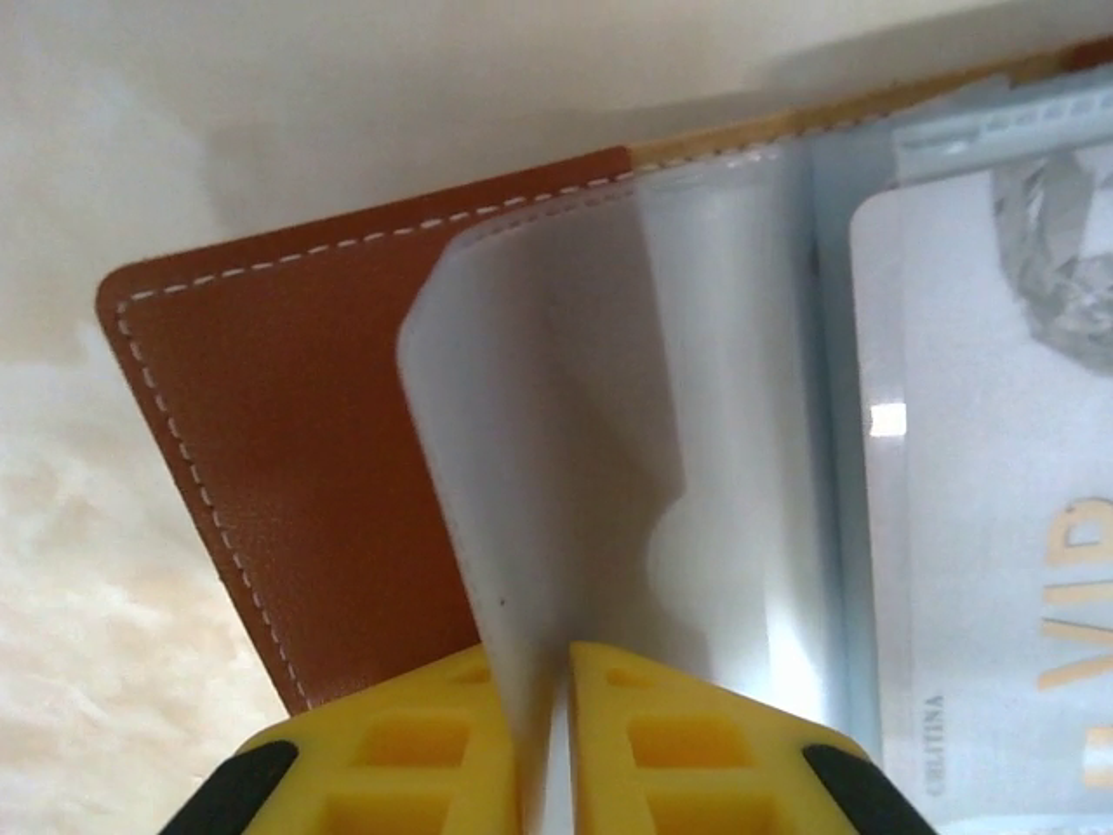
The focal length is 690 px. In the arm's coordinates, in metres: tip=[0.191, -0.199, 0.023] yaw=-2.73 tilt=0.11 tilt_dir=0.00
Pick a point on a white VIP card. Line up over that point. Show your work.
White VIP card: pixel (983, 270)
Where the gripper would land: (550, 673)
Error right in the picture ~ 0.039 m
Error up in the picture ~ 0.057 m
Picture right, in the arm's axes = (cos(yaw), sin(yaw)) = (cos(-2.73), sin(-2.73)) = (-0.916, -0.400)
Picture up, in the arm's axes = (-sin(yaw), cos(yaw)) = (0.400, -0.916)
Move = error right * picture right + error up * picture up = 0.039 * (-0.916, -0.400) + 0.057 * (0.400, -0.916) = (-0.013, -0.068) m
Target = tip + move = (0.191, -0.199) + (-0.013, -0.068) = (0.178, -0.267) m
Length of the move = sqrt((-0.013)**2 + (-0.068)**2) = 0.069 m
Lined up to begin with (within 0.02 m)? 0.069 >= 0.02, so no
